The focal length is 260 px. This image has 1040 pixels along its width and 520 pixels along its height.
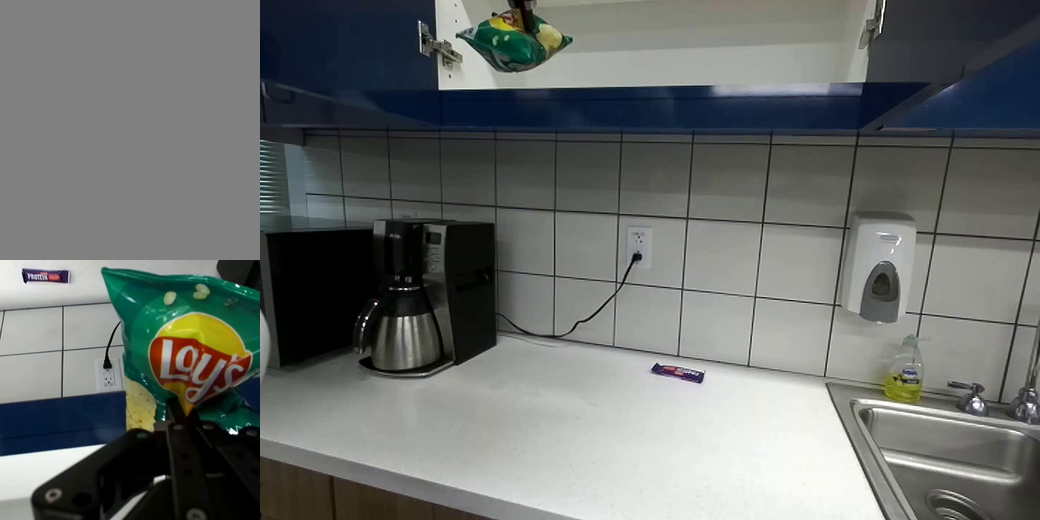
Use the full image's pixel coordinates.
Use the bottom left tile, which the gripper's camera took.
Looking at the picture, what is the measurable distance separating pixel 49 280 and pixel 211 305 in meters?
0.829

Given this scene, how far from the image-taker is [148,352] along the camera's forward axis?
0.475 ft

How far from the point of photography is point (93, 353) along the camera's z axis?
842mm

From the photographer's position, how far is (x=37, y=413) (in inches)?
13.41

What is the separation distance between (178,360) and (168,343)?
0.44 inches

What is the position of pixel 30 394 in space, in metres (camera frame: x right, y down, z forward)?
(-0.293, 0.012, 0.774)

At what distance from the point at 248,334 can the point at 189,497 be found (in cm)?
9.5

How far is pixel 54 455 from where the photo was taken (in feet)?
1.081

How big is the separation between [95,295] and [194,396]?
0.855 metres

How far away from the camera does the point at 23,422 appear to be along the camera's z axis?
0.335 metres

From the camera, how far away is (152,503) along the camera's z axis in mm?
82

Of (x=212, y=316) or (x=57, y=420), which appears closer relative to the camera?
(x=212, y=316)

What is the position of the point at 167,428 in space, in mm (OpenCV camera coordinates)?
(17, 18, 120)

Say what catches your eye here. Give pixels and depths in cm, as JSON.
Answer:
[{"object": "packet", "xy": [222, 314], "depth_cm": 13.5}, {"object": "purple protein bar", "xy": [46, 276], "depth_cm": 82.9}]

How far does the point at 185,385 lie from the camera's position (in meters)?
0.147

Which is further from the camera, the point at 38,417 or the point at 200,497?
the point at 38,417

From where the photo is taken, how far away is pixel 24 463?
1.136 feet

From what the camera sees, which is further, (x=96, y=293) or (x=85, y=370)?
(x=96, y=293)
